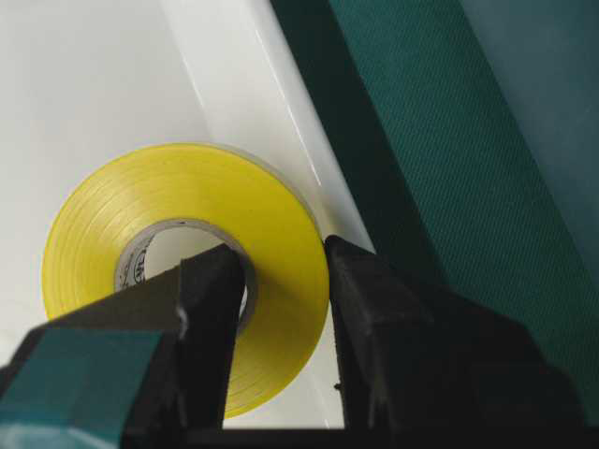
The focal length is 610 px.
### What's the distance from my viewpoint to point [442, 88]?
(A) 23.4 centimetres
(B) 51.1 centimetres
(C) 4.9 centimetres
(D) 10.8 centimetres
A

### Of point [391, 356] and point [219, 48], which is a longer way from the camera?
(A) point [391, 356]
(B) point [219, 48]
B

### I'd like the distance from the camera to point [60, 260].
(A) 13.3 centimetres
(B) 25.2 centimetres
A

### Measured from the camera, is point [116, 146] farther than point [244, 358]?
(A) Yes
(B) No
A

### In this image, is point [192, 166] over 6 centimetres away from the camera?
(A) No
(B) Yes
B

